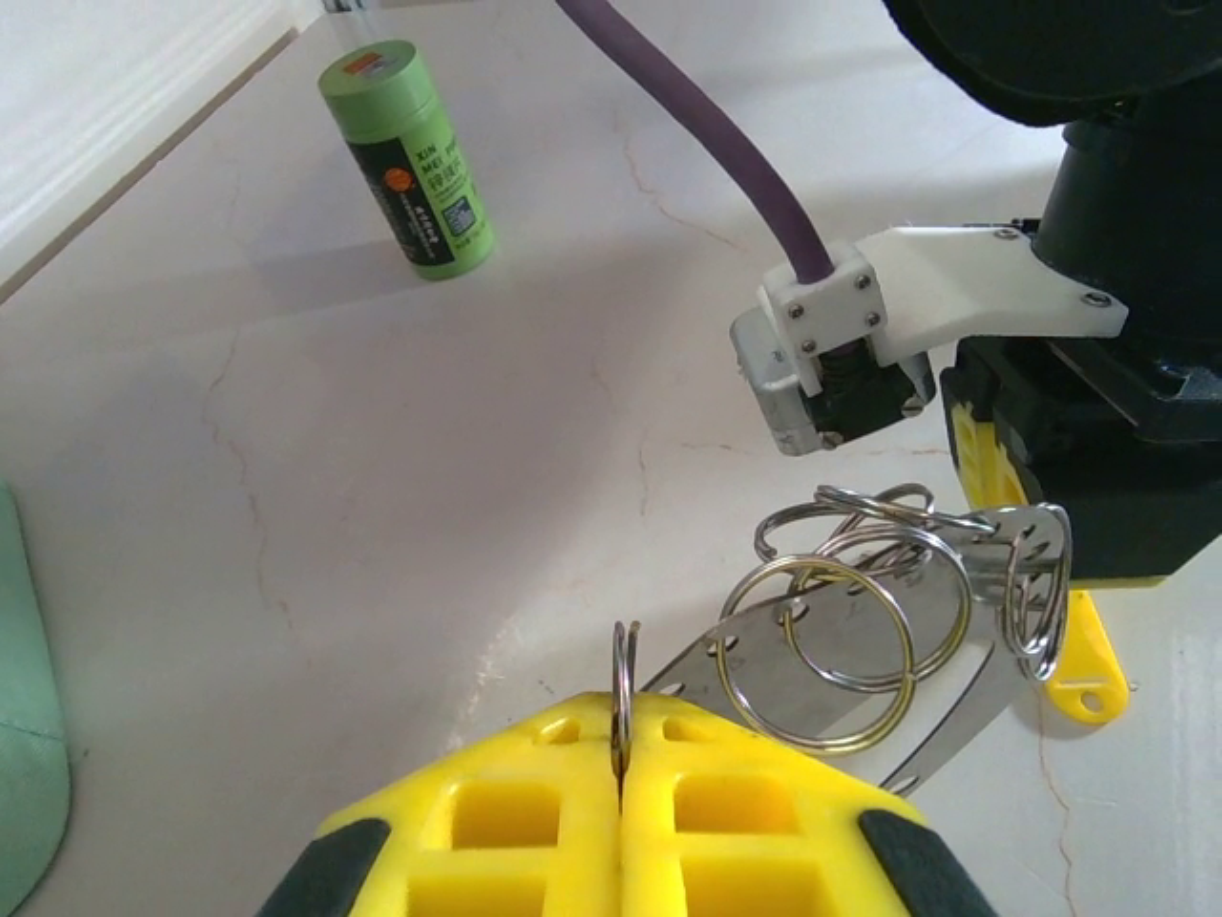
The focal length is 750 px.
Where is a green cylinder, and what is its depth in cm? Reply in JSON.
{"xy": [379, 94], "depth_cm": 33.2}
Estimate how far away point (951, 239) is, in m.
0.169
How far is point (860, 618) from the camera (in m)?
0.117
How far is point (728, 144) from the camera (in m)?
0.140
